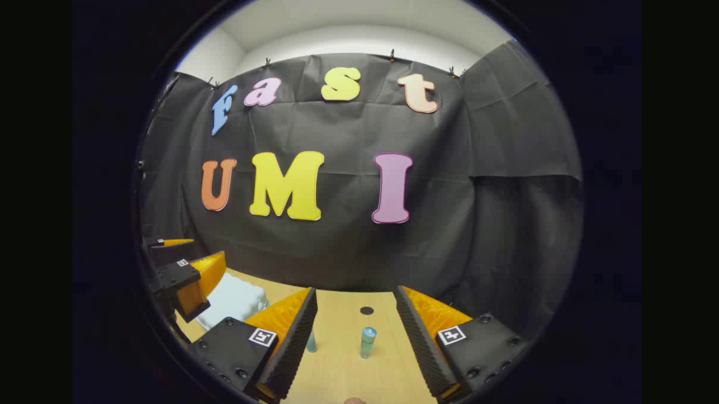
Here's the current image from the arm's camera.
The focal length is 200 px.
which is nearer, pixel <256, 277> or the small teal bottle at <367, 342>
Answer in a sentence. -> Between pixel <256, 277> and the small teal bottle at <367, 342>, the one that comes first in depth is the small teal bottle at <367, 342>.
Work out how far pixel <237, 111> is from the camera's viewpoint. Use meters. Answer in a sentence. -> The camera sees pixel <237, 111> at a depth of 0.812 m.
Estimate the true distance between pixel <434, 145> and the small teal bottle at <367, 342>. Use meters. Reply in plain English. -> Straight-line distance, pixel <434, 145> to the small teal bottle at <367, 342>: 0.882 m.
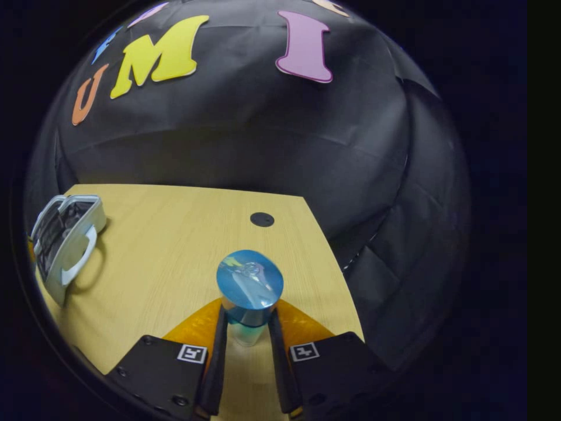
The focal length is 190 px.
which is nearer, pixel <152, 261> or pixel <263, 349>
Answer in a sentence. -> Between pixel <152, 261> and pixel <263, 349>, the one that comes first in depth is pixel <263, 349>.
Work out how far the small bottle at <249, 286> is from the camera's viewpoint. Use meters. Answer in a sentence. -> The camera sees the small bottle at <249, 286> at a depth of 0.087 m.
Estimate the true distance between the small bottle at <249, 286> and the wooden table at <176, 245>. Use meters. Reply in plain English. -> Straight-line distance, the small bottle at <249, 286> to the wooden table at <176, 245>: 0.301 m.
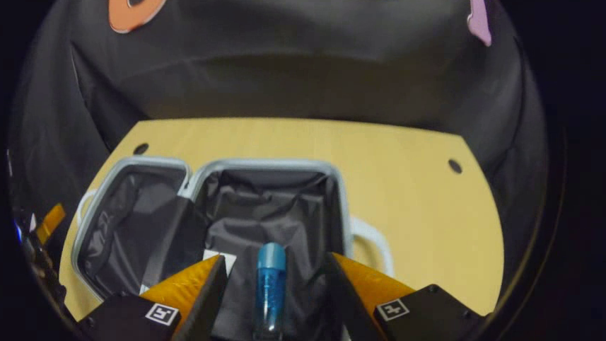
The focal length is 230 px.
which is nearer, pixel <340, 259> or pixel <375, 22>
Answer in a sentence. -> Between pixel <340, 259> and pixel <375, 22>, the one that comes first in depth is pixel <340, 259>.
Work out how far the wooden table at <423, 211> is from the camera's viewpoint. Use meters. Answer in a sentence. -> The camera sees the wooden table at <423, 211> at a depth of 0.389 m.
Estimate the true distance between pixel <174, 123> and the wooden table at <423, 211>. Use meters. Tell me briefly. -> Straight-line distance, pixel <174, 123> to the wooden table at <423, 211>: 0.609 m.
